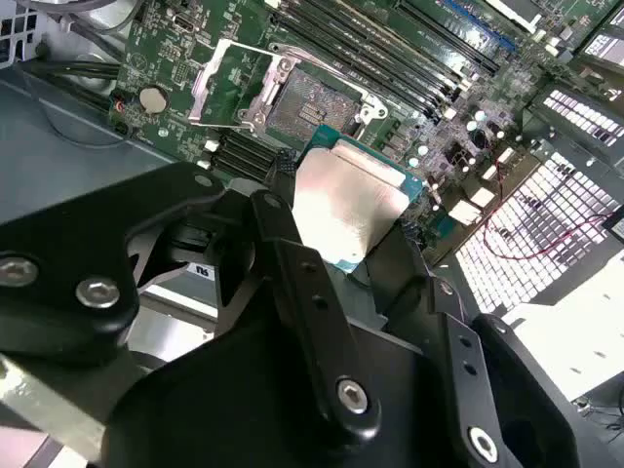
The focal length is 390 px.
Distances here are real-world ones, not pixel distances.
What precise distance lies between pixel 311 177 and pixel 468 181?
0.234 metres

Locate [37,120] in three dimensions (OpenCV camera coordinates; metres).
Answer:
(-0.199, -0.081, 0.279)

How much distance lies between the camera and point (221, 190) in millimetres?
105

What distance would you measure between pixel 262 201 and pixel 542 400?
84mm

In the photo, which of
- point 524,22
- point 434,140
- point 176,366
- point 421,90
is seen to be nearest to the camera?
point 176,366

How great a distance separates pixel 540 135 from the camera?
0.295 metres

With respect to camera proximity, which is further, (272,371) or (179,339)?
(179,339)

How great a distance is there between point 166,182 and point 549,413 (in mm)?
104

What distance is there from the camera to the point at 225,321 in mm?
100

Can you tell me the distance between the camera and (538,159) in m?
0.292

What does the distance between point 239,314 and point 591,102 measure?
0.256 metres

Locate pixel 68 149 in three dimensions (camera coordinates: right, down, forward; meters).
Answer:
(-0.172, -0.059, 0.274)

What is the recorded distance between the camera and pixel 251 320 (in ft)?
0.257

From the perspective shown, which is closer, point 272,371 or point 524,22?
point 272,371

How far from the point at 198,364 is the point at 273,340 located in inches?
0.63

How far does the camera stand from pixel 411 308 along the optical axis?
0.385 ft

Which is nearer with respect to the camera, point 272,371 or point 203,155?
point 272,371

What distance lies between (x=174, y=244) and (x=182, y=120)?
24.1 cm

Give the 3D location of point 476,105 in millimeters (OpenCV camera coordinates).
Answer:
(129, -98, 299)

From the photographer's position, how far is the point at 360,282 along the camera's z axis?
0.334m

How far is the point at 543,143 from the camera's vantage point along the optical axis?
28.8cm

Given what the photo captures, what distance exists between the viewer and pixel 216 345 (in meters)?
0.067

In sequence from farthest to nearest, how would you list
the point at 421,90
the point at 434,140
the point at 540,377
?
the point at 434,140
the point at 421,90
the point at 540,377
